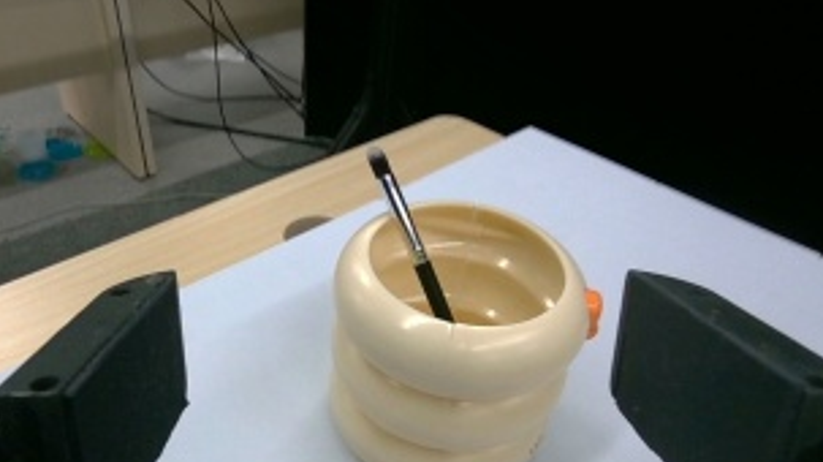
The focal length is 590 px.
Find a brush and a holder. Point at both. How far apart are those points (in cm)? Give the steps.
Brush: pixel (414, 240), depth: about 25.0 cm
Holder: pixel (457, 346), depth: about 20.0 cm
Offset across the image: about 3.9 cm
Depth offset = 25.0 - 20.0 = 5.0 cm
Total distance = sqrt(offset across the image^2 + depth offset^2) = sqrt(3.9^2 + 5.0^2) = 6.3 cm
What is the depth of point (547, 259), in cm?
24.2
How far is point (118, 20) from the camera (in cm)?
142.9
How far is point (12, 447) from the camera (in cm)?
6.5
